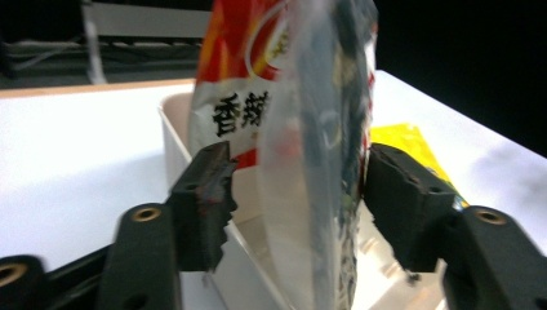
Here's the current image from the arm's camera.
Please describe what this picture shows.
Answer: Two black gripper fingers are positioned around a shiny snack-style packet with red and white areas and dark Chinese characters, above a white container on a white table, with a yellow item behind it.
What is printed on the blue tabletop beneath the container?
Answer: The tabletop is white rather than blue, and no printing is visible on it.
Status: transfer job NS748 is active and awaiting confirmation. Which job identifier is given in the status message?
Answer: The job identifier given is NS748.
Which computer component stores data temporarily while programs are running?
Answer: Random-access memory (RAM).
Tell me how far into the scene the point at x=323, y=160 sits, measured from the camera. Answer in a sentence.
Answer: It's 7.3 centimeters away.
